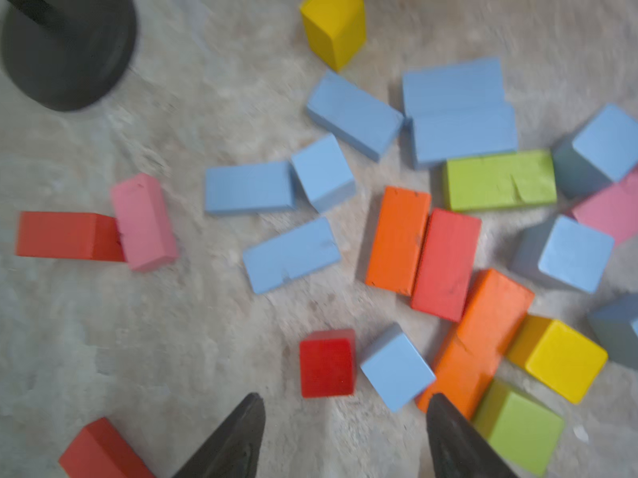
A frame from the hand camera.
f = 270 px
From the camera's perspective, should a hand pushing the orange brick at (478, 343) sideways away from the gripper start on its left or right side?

left

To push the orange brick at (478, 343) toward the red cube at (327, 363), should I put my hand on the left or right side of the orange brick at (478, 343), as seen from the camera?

right

